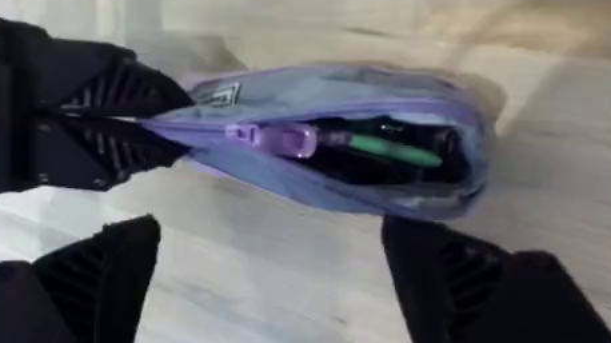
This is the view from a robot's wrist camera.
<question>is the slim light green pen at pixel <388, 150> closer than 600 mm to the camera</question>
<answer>Yes.</answer>
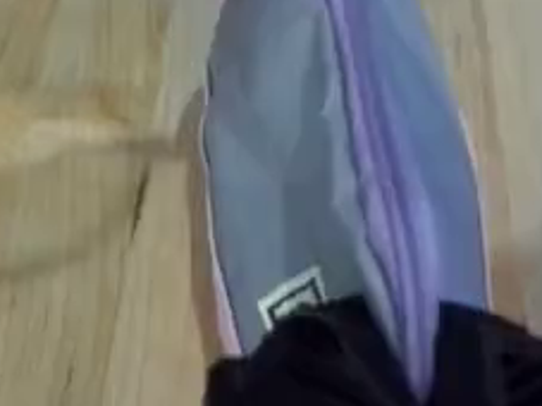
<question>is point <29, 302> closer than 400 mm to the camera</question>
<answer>Yes.</answer>
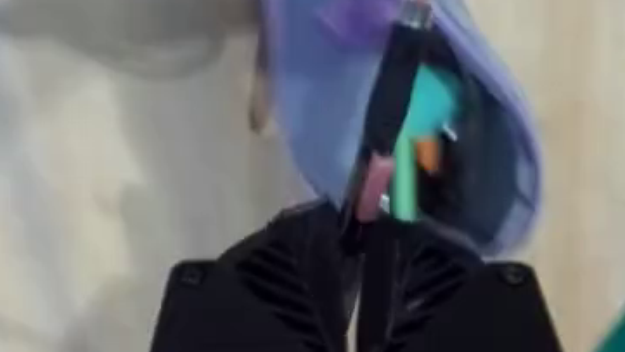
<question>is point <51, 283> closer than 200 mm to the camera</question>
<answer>No.</answer>
